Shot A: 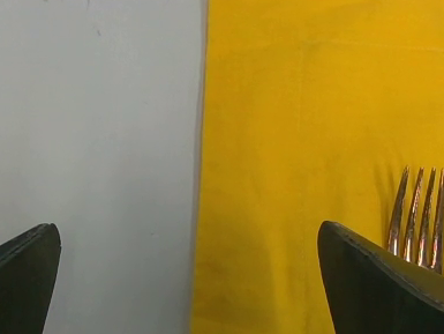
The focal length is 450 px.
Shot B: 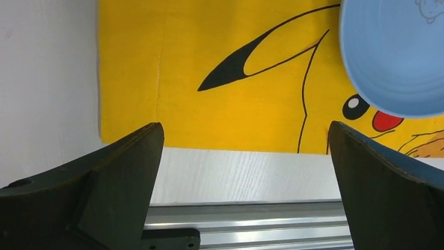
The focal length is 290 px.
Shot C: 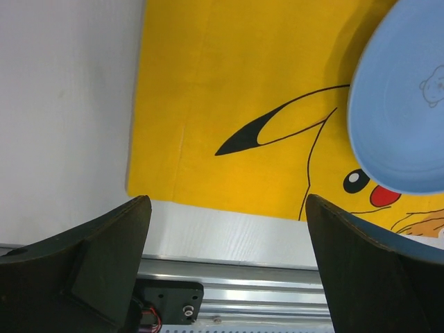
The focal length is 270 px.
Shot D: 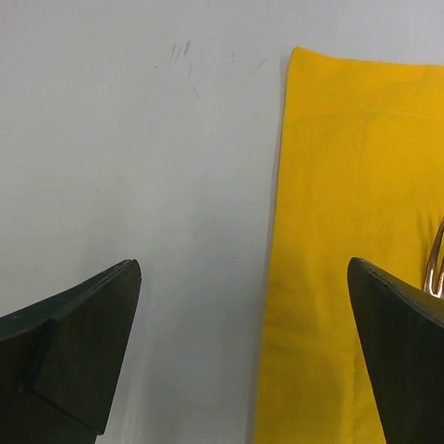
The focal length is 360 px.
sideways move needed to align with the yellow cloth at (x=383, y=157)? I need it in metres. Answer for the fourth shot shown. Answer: 0.082 m to the right, approximately.
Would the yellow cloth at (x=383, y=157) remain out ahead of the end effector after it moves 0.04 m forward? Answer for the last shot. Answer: yes
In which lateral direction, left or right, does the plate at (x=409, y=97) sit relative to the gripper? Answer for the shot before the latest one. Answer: From what I can see, right.
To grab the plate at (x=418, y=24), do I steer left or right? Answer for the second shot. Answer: My answer: right.
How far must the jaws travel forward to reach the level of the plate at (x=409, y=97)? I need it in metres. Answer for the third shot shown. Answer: About 0.117 m, forward only.
